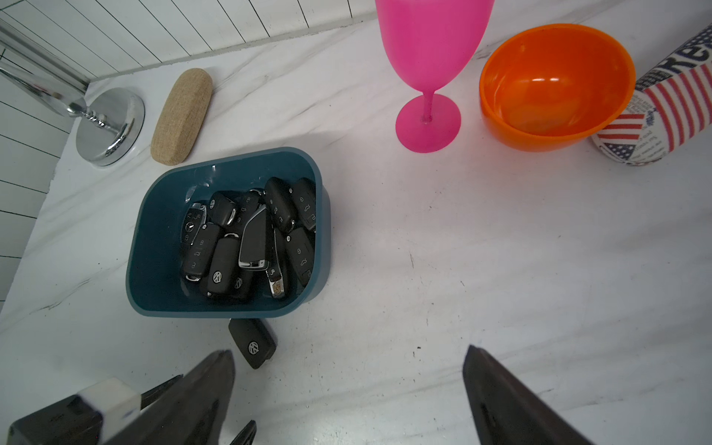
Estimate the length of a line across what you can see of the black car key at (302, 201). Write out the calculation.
Actual size: about 5.2 cm
Opposite edges: (302, 178), (303, 224)
Apparent size = sqrt((303 - 302)^2 + (224 - 178)^2) = 46 px
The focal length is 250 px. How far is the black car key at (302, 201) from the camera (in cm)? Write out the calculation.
Distance from the camera = focal length * actual size / apparent size = 250 * 5.2 / 46 = 28.3 cm
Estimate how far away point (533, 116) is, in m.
0.260
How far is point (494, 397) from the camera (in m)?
0.079
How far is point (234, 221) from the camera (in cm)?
32.1
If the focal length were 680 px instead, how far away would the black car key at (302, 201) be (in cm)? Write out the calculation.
Distance from the camera = focal length * actual size / apparent size = 680 * 5.2 / 46 = 76.9 cm
